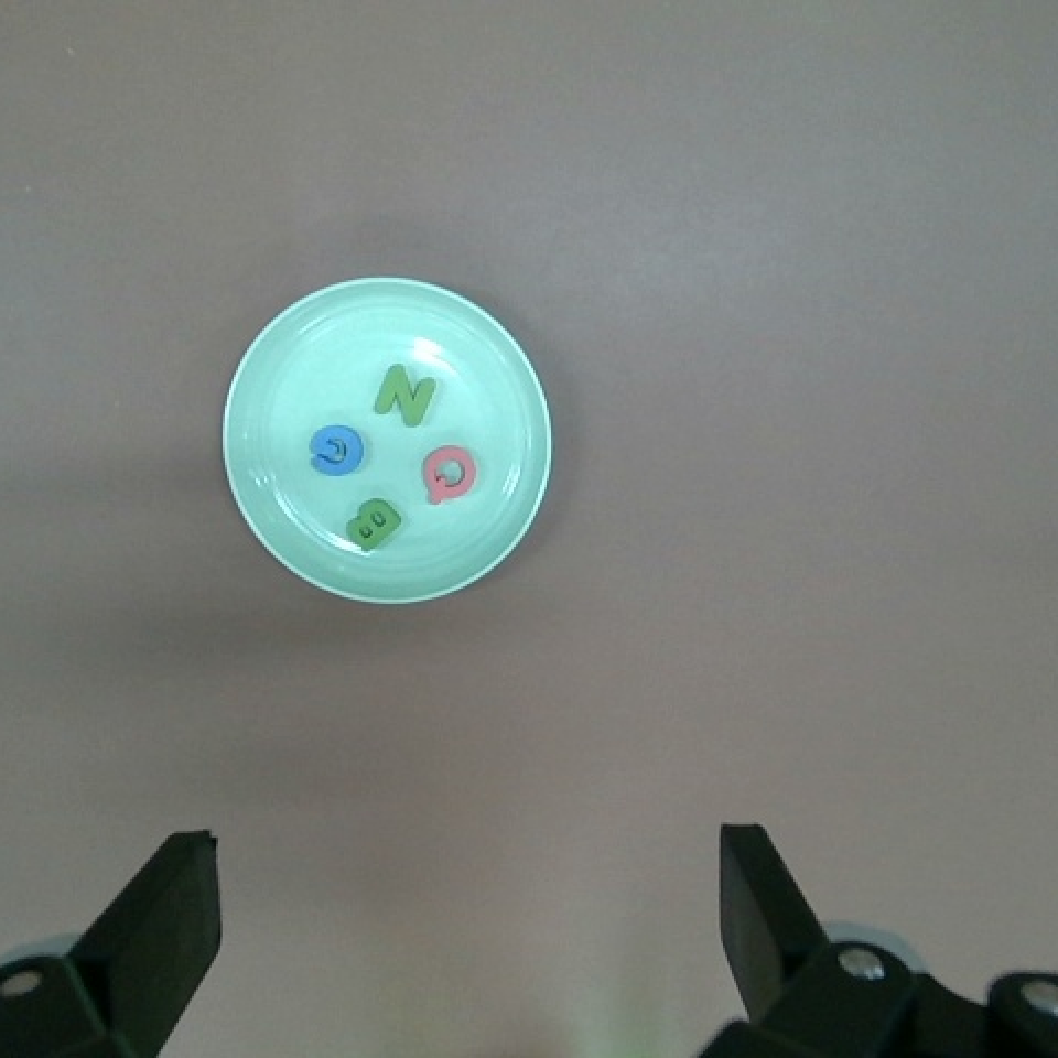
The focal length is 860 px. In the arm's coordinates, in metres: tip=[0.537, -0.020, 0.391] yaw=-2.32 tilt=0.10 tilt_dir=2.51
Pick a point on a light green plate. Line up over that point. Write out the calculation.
Light green plate: pixel (384, 435)
Where the gripper would land: (494, 497)
Gap right in the image ≈ -0.069 m
Gap up in the image ≈ 0.040 m
Image right, in the arm's axes = (cos(yaw), sin(yaw)) = (cos(-2.32), sin(-2.32)) = (-0.681, -0.732)
Image up, in the arm's axes = (-sin(yaw), cos(yaw)) = (0.732, -0.681)
Move = gap right × image right + gap up × image up = -0.069 × (-0.681, -0.732) + 0.040 × (0.732, -0.681) = (0.076, 0.023) m
New position = tip + move = (0.537, -0.020) + (0.076, 0.023) = (0.613, 0.003) m
Length of the move = √(0.076² + 0.023²) = 0.079 m
Lined up before moving (within 0.02 m)? 0.079 ≥ 0.02, so no
